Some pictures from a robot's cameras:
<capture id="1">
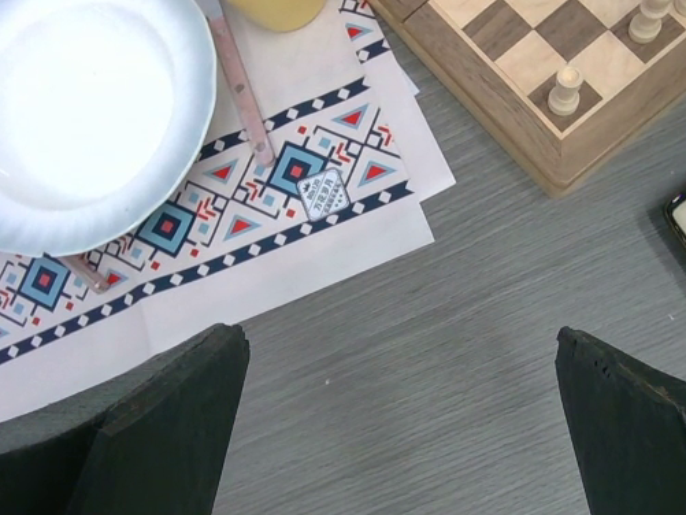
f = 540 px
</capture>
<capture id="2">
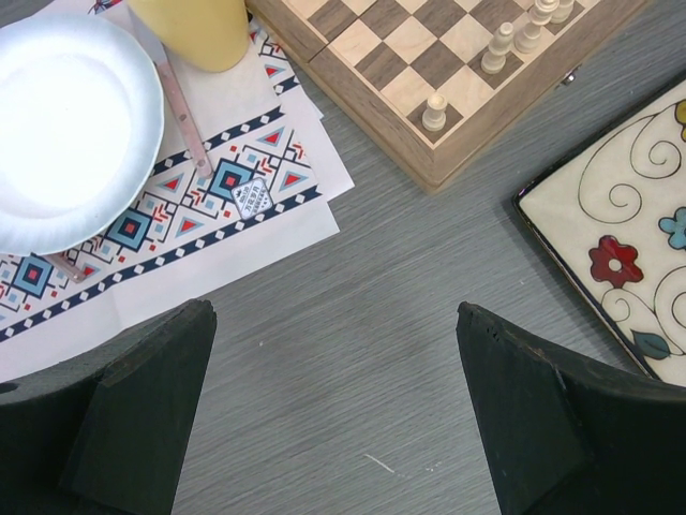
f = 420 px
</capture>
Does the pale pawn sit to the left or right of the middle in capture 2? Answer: right
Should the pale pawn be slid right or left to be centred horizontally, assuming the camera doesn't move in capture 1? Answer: left
